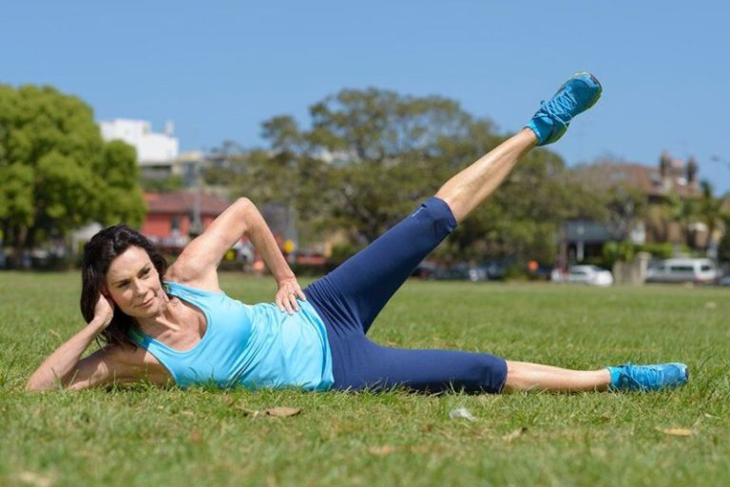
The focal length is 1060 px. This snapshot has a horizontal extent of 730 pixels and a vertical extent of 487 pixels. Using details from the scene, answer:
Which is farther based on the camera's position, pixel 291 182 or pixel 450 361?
pixel 291 182

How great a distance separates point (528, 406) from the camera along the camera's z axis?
15.7 feet

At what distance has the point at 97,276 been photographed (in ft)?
15.8

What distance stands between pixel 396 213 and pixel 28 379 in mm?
49396

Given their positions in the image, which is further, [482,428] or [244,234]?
[244,234]

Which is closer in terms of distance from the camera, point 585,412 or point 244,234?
point 585,412

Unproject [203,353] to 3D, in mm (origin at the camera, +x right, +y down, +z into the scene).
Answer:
(-758, 519, 5000)

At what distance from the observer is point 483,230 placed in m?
60.0

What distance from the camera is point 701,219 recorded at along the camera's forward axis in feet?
238

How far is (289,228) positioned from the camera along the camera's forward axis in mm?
59094

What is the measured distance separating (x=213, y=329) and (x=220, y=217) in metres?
0.78

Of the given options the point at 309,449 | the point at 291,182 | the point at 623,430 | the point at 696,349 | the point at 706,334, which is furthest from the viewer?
the point at 291,182

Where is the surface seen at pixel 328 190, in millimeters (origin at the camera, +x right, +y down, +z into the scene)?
(-1913, -2783, 55562)

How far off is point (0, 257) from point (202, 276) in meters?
67.1

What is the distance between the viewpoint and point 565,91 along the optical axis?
614cm

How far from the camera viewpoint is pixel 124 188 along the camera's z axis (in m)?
56.7

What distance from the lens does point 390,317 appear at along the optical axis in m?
13.0

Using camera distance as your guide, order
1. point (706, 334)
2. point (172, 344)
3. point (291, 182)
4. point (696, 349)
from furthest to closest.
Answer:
point (291, 182)
point (706, 334)
point (696, 349)
point (172, 344)

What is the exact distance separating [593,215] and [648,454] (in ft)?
200

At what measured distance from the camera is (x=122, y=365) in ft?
16.2

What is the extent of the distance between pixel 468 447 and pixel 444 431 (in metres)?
0.37

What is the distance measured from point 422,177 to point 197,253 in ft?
164

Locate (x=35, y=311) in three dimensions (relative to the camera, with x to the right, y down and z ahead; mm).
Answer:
(-3765, 782, 12148)
